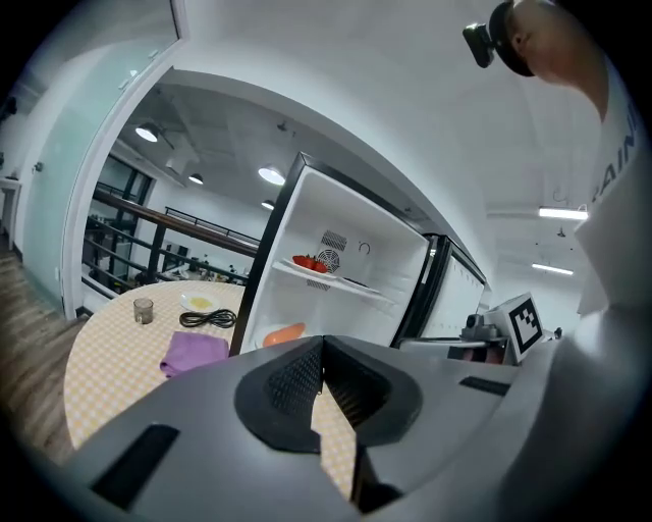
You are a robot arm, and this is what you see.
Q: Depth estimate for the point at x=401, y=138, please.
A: It's 1066 millimeters away.
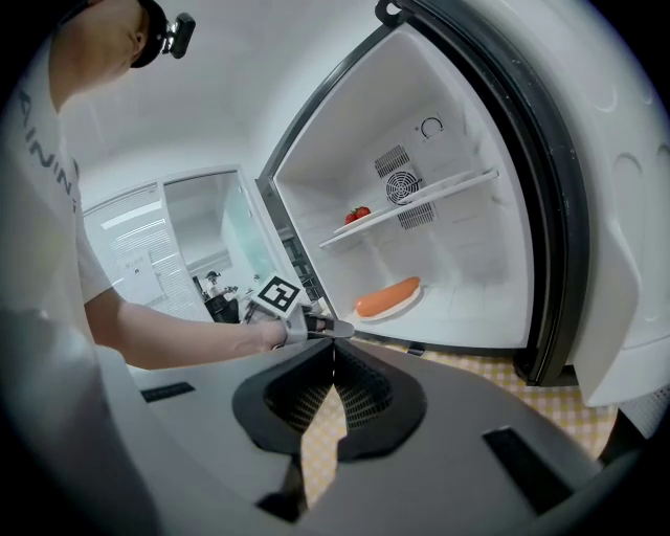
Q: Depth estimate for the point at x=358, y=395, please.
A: It's 75 millimeters away.
